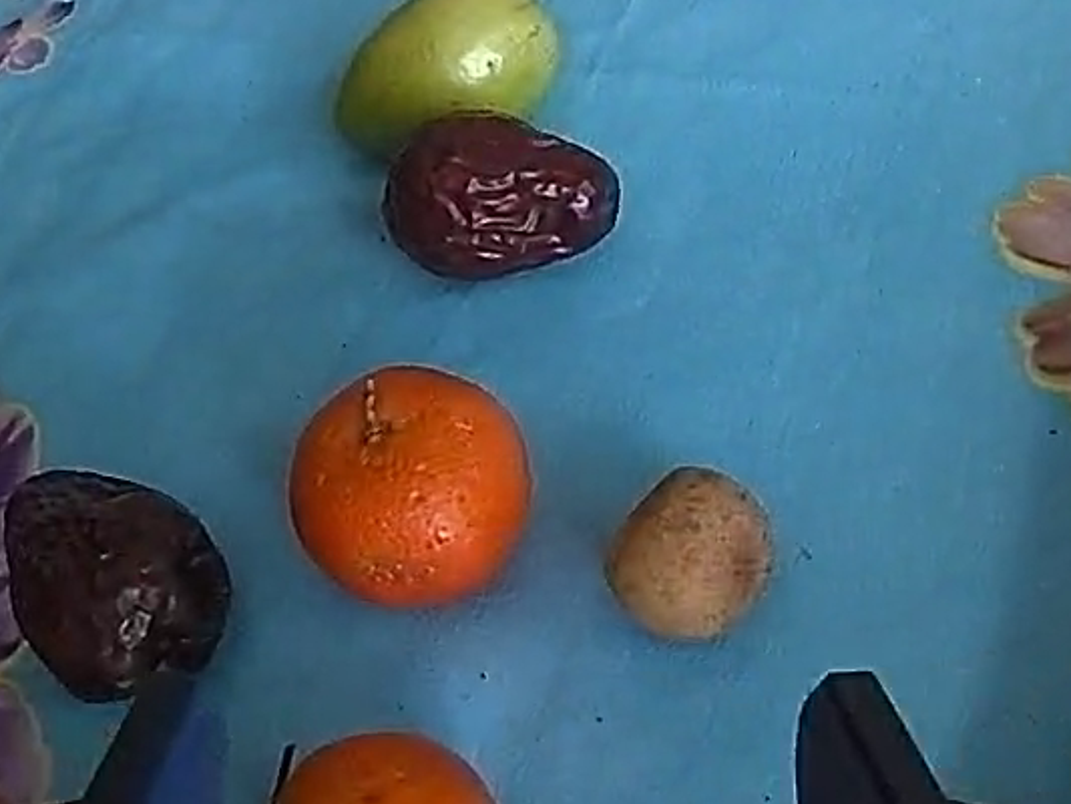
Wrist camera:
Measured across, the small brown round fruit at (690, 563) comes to 24 mm.
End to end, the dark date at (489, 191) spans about 45 mm.
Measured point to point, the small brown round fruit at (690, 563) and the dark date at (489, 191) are 90 mm apart.
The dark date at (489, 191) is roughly 31 mm across.
